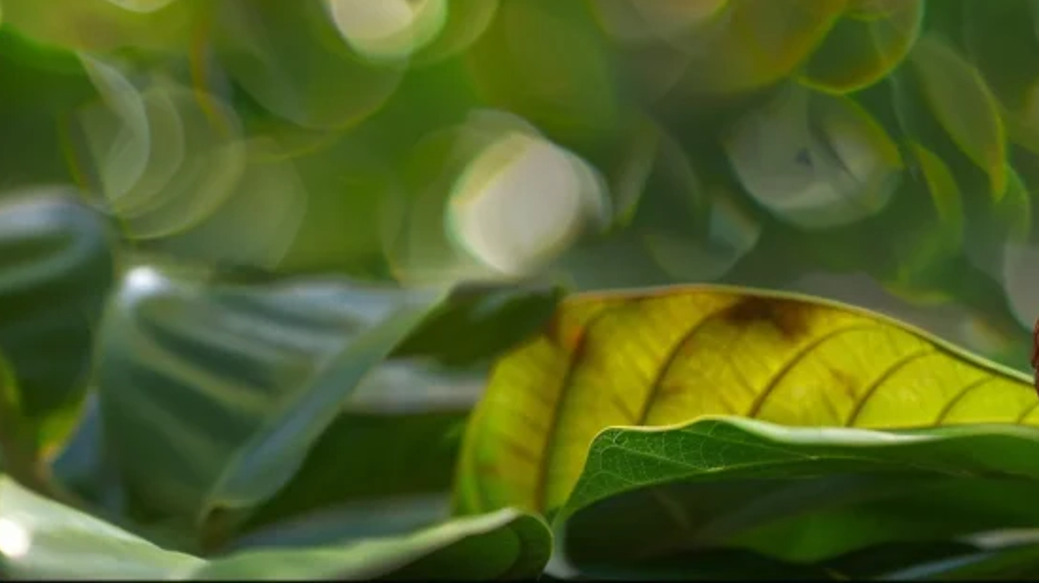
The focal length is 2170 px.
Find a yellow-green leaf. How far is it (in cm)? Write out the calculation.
Pixel: (710, 379)
Edge pixels: (479, 409), (1019, 373)
Size in pixels = √((1019 − 479)² + (409 − 373)²) = 541 px
Real size ≈ 4.6 cm
Distance from the camera = focal length × real size / size in pixels = 2170 × 4.6 / 541 = 18.5 cm
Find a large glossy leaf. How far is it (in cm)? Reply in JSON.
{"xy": [918, 464], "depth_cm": 15.9}
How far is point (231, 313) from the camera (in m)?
0.22
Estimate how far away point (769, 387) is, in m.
0.18
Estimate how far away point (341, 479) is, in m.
0.20
